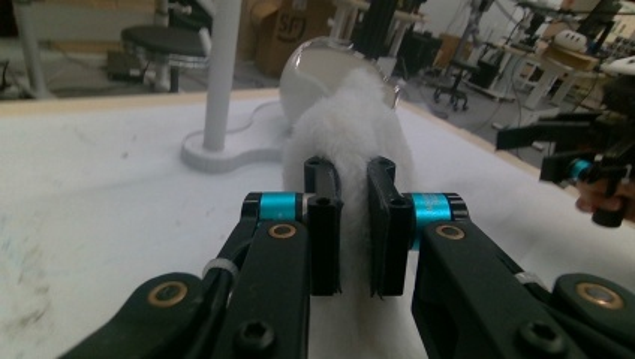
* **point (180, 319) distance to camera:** 5 cm.
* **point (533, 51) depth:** 316 cm.
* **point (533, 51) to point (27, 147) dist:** 394 cm.
